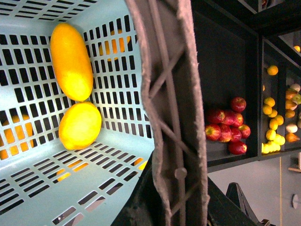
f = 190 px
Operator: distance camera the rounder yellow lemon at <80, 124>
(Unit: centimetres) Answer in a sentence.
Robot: From the lens, the rounder yellow lemon at <80, 124> is about 28.0 centimetres away.
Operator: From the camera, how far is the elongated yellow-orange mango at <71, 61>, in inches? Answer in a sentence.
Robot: From the viewpoint of this photo, the elongated yellow-orange mango at <71, 61> is 10.1 inches away.
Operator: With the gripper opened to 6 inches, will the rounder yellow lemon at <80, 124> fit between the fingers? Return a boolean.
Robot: True
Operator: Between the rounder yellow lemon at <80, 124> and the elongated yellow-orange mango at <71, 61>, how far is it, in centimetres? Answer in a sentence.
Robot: A straight line from the elongated yellow-orange mango at <71, 61> to the rounder yellow lemon at <80, 124> would be 9.1 centimetres long.
